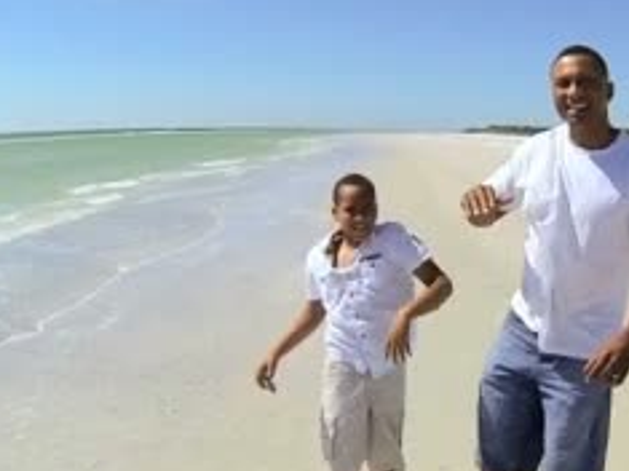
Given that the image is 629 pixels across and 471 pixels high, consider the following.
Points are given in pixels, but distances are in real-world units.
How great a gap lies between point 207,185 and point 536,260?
74.2 feet

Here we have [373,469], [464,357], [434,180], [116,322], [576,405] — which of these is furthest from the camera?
[434,180]

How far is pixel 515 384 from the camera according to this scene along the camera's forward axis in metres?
3.51

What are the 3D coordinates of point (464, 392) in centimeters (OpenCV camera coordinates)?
(99, 103, 607)

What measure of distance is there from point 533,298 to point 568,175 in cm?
47

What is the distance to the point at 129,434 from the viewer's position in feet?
18.2

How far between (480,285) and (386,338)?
591 cm

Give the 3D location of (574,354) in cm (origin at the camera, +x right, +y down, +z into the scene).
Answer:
(94, 43, 330)

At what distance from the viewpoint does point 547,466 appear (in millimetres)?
3407

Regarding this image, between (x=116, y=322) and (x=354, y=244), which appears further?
(x=116, y=322)

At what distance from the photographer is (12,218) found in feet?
60.0

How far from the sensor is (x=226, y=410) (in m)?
5.93

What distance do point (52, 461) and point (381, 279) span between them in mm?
2442

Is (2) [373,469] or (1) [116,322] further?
(1) [116,322]

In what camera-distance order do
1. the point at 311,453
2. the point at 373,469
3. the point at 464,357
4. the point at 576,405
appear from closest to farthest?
the point at 576,405, the point at 373,469, the point at 311,453, the point at 464,357

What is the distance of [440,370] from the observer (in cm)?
656

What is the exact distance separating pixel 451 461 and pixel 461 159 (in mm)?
34890

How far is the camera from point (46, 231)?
15.8 m

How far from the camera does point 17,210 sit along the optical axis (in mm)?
19984

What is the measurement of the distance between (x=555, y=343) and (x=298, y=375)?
3503mm

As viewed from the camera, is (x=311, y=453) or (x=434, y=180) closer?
(x=311, y=453)

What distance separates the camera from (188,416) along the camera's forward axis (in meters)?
5.84

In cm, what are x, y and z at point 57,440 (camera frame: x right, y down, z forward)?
(-146, 118, 554)
